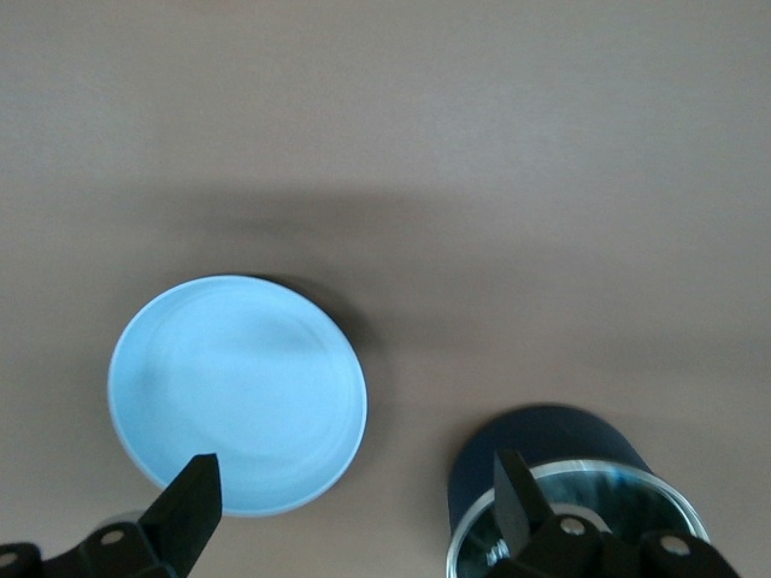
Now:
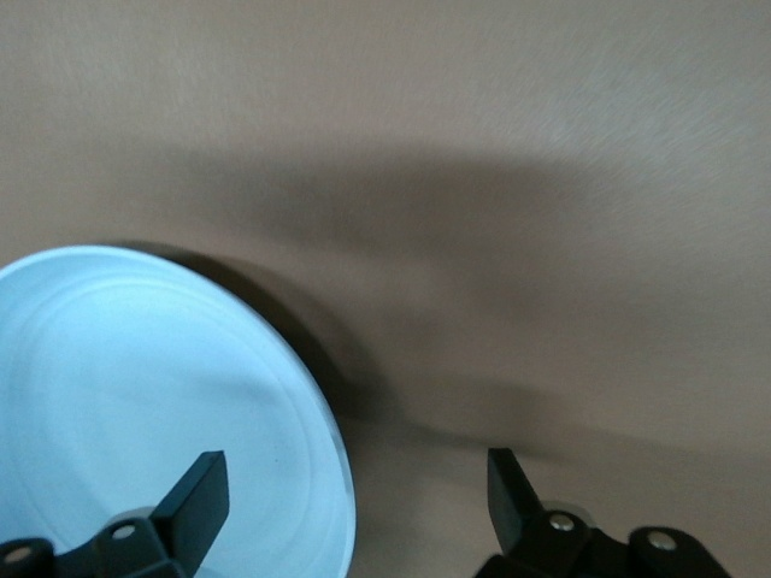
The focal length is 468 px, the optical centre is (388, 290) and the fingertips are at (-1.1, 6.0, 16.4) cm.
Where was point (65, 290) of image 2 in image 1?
[177, 309]
